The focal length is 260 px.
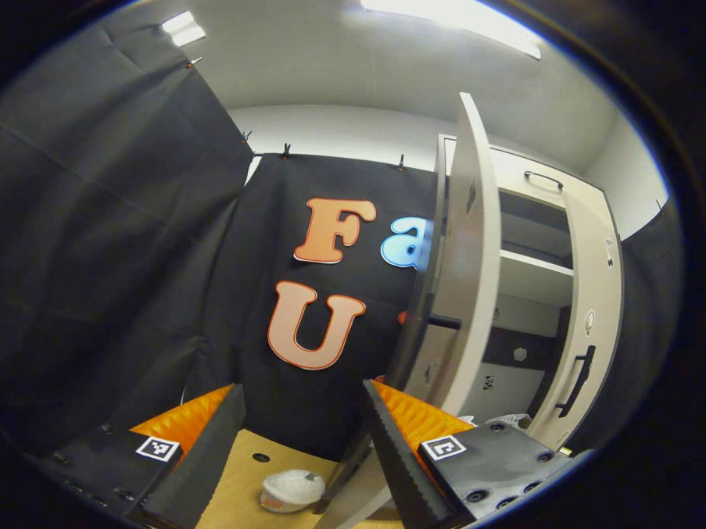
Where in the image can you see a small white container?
(292, 488)

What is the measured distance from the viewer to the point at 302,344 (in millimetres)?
776

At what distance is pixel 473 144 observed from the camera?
24.1 centimetres

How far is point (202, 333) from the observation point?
2.420 ft

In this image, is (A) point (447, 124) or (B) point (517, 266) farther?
(A) point (447, 124)

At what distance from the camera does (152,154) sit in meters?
0.455

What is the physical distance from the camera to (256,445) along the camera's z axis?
622 millimetres

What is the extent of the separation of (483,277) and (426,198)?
86.4 centimetres

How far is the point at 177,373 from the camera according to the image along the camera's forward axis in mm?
621

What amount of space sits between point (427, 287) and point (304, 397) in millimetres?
636

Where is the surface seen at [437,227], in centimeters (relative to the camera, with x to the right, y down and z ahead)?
(15.8, -7.6, 44.1)

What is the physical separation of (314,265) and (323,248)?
73 millimetres

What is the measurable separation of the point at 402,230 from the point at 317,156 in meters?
0.582

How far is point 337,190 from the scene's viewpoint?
38.45 inches

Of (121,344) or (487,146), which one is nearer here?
(487,146)

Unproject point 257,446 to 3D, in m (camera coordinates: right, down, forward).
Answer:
(-0.295, 0.742, 0.616)

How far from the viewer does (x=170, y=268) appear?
24.52 inches

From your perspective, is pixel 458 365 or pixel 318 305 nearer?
pixel 458 365
